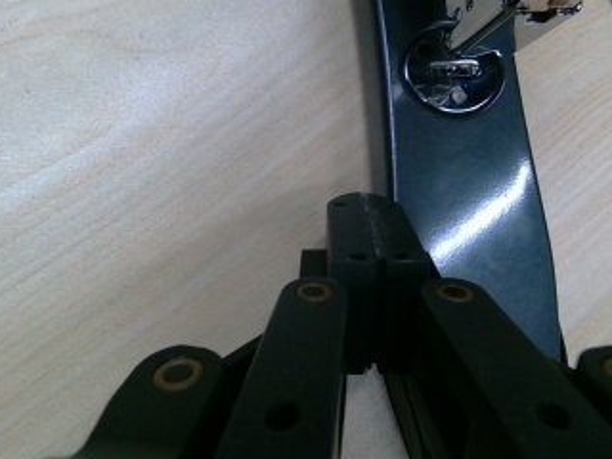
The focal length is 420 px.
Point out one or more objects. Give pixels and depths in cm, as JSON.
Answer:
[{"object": "shiny anvil", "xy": [452, 71], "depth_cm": 10.3}]

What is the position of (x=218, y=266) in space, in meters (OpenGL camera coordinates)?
(-0.022, -0.010, -0.109)

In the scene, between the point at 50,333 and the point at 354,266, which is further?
the point at 50,333

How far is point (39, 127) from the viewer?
10.4 centimetres

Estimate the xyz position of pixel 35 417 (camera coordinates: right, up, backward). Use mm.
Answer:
(-63, -44, -101)

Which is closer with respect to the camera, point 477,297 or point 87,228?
point 477,297

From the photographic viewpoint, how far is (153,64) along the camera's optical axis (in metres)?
0.108

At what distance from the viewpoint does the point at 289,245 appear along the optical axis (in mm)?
112

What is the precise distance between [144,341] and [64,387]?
2.0 cm

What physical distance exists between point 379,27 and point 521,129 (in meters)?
0.047

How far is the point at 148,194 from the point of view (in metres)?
0.107

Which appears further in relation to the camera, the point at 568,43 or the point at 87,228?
the point at 568,43

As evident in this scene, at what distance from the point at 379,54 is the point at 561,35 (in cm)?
6.6

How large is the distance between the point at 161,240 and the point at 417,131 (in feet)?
0.227

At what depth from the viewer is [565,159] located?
127 mm

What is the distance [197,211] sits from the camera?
108 millimetres

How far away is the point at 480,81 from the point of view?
0.111 metres

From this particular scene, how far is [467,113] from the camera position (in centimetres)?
10.3
